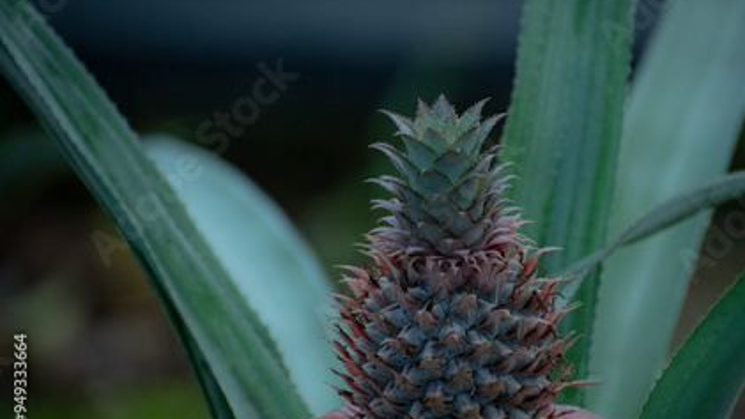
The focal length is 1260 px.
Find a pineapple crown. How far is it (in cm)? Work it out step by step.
Position in the image: (445, 186)
Edge pixels: (445, 98), (445, 255)
Span in pixels = 255 - 98 = 157 px
Real span ≈ 5.6 cm
Depth = focal length × real span / span in pixels = 1260 × 5.6 / 157 = 44.9 cm
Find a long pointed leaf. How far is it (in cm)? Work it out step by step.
Position in the image: (259, 264)
Edge pixels: (167, 137), (337, 405)
Span in pixels = √((337 - 167)² + (405 - 137)²) = 317 px
Real span ≈ 18.4 cm
Depth = focal length × real span / span in pixels = 1260 × 18.4 / 317 = 73.1 cm
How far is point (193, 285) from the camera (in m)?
0.537
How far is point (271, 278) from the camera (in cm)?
72.2
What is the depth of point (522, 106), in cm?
59.8
